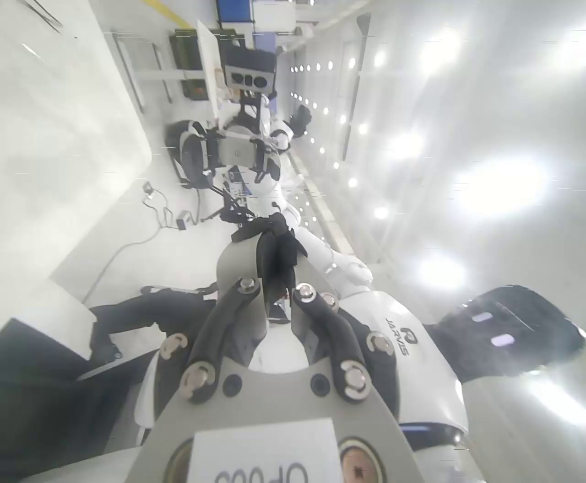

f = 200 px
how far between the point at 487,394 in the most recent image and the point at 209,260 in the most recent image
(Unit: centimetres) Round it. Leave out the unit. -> 457
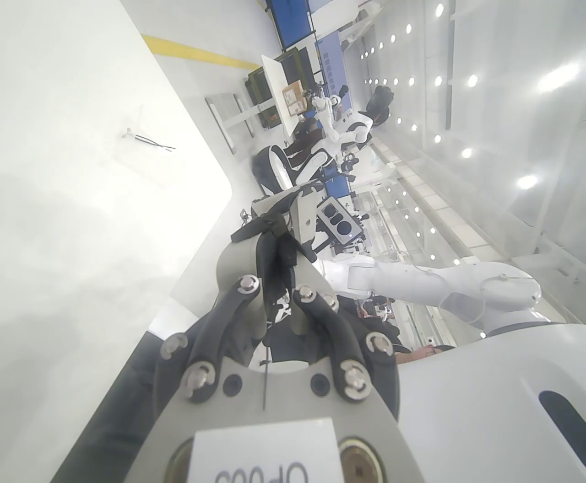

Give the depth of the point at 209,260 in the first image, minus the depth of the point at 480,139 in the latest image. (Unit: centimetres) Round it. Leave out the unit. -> -94
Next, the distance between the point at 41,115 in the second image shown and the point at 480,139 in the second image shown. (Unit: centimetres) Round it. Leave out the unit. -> 594
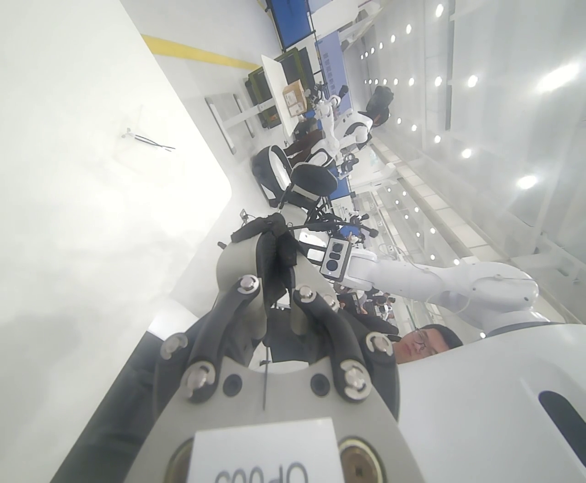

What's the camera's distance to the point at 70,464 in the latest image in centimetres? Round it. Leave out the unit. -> 22
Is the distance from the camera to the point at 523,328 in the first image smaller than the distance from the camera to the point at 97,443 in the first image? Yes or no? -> Yes
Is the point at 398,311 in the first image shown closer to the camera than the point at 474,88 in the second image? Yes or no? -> Yes
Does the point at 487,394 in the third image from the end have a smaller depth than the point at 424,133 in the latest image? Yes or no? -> Yes
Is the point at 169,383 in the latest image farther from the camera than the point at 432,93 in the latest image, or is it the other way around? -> point at 432,93 in the latest image
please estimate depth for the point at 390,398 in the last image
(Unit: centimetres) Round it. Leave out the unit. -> 6
